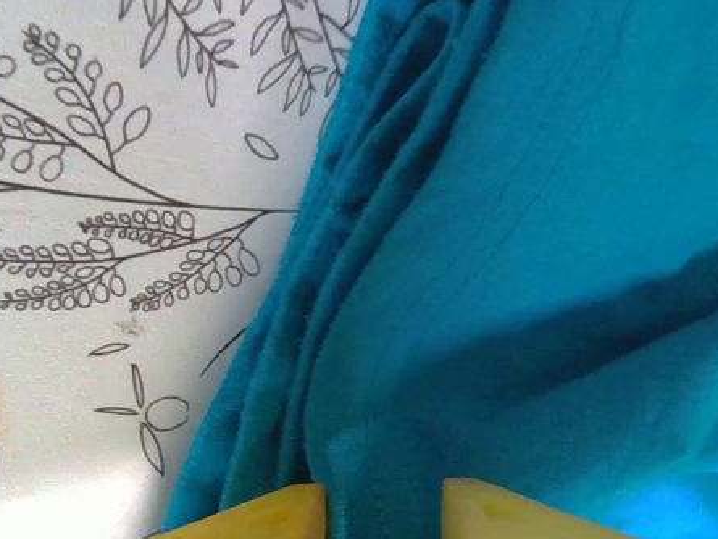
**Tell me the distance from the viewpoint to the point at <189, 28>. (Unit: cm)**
Approximately 8 cm.

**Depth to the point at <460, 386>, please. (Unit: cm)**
The depth is 11 cm.

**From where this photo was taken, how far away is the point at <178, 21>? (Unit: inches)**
3 in from the camera.

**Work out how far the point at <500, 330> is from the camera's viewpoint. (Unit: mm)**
113 mm from the camera.

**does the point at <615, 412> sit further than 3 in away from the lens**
Yes.

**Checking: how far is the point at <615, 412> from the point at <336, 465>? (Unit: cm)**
My estimate is 6 cm.

